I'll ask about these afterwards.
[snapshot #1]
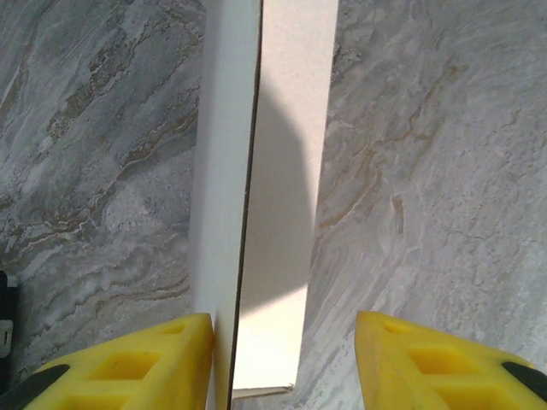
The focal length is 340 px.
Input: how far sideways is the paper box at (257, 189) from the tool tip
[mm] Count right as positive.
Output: -6
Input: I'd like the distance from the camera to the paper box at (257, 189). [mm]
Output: 78
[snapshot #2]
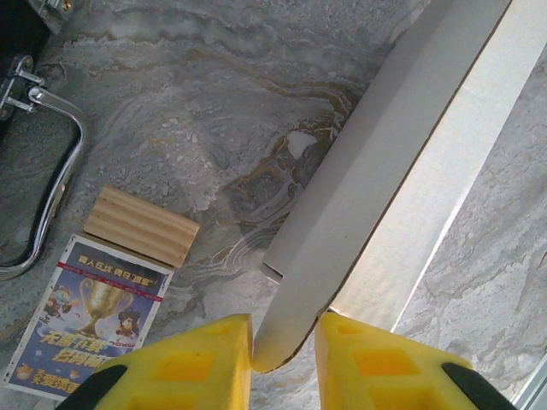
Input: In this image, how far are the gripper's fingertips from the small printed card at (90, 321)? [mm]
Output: 145
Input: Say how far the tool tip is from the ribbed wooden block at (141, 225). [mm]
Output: 135
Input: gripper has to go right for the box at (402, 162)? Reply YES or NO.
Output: YES.
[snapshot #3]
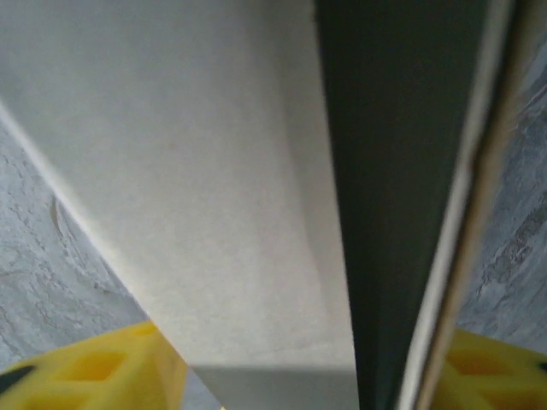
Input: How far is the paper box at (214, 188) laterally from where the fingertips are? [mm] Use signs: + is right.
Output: -10
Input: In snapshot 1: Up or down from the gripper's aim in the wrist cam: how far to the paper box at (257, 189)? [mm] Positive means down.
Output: -42
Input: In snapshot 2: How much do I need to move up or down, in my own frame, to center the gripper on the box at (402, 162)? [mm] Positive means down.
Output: -39
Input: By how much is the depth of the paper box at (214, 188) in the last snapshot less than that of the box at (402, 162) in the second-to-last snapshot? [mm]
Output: 56
